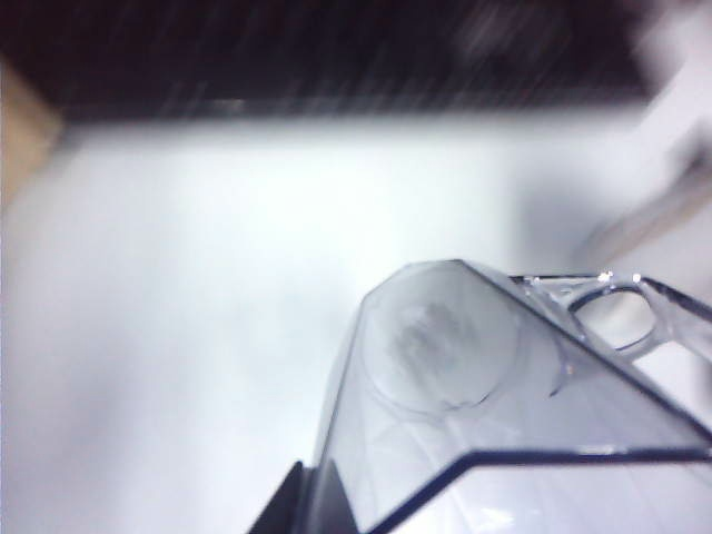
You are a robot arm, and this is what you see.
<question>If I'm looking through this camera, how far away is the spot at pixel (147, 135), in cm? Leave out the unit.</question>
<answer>25.5</answer>
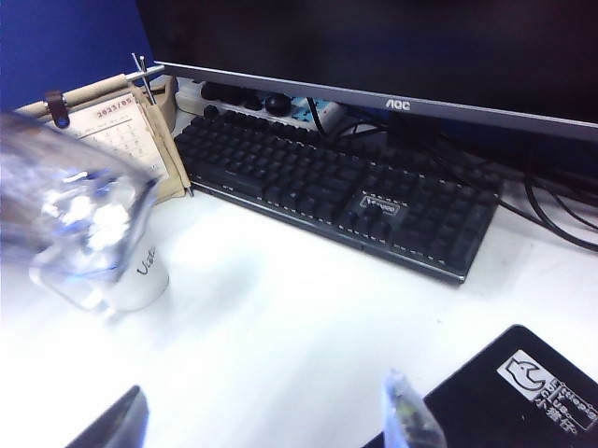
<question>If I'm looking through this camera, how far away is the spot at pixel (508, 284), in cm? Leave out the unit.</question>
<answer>43.1</answer>
